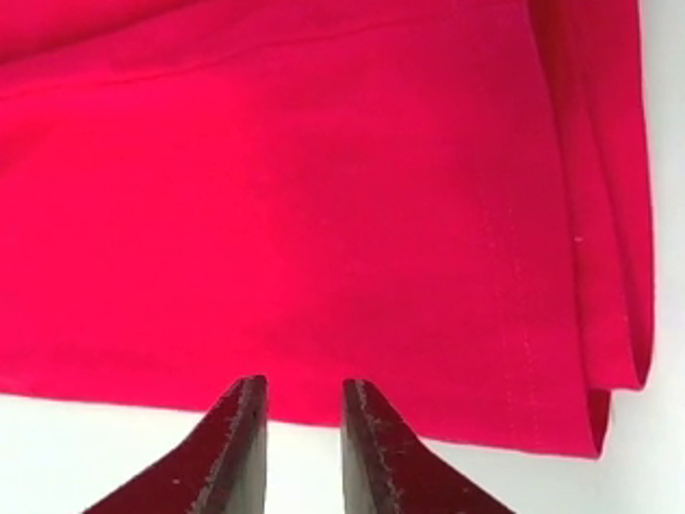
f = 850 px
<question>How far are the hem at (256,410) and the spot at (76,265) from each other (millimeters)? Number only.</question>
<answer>177</answer>
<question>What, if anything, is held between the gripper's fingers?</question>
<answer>Nothing is held between them; the fingers are apart with an open gap.</answer>
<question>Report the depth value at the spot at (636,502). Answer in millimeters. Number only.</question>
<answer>243</answer>
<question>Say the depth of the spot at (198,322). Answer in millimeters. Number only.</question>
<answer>272</answer>
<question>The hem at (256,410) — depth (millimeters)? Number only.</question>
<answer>126</answer>
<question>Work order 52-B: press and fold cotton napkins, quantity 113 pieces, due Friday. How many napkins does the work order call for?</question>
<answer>The work order calls for 113 pieces.</answer>
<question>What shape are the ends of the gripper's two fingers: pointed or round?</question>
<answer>They narrow to fairly pointed, blunt-tipped ends.</answer>
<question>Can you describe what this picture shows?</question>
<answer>A folded piece of bright red fabric lies on a white surface, with two dark gripper fingers reaching in from the bottom edge.</answer>
